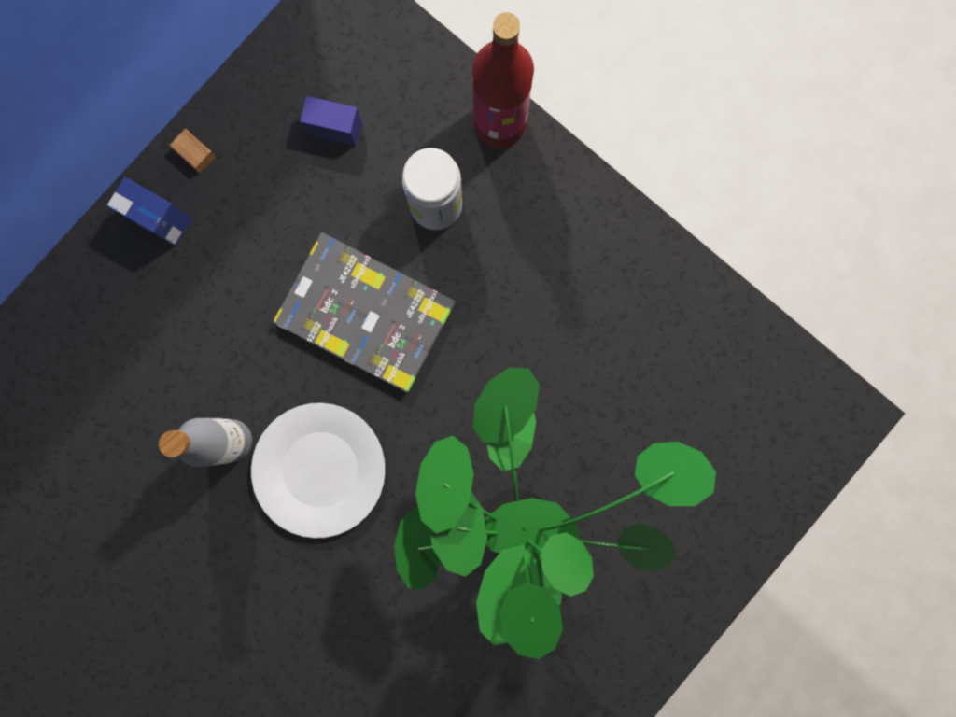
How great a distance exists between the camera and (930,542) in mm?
1947

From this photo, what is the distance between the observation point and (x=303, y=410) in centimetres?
119.4

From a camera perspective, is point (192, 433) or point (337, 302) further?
point (337, 302)

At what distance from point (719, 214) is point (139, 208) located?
52.50 inches

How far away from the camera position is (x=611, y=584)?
1191mm

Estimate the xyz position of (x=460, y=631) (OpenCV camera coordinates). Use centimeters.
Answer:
(-2.4, 37.4, 118.6)

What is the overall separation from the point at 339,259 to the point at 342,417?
0.724 ft

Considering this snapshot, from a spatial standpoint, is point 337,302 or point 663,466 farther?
point 337,302

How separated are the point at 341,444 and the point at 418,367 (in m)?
0.153

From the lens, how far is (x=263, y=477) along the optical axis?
119.0cm

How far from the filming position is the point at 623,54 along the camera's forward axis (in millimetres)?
2039

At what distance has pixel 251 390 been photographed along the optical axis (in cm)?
121.3

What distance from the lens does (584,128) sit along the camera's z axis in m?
2.024

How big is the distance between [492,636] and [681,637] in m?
0.390

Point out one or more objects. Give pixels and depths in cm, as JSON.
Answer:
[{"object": "plate", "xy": [317, 470], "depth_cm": 120.0}, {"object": "jar", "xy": [432, 189], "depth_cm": 108.5}]

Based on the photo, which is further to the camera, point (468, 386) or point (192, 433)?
point (468, 386)

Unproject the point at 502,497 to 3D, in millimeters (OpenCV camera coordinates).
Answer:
(32, 179, 1118)

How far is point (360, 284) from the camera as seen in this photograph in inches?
47.34
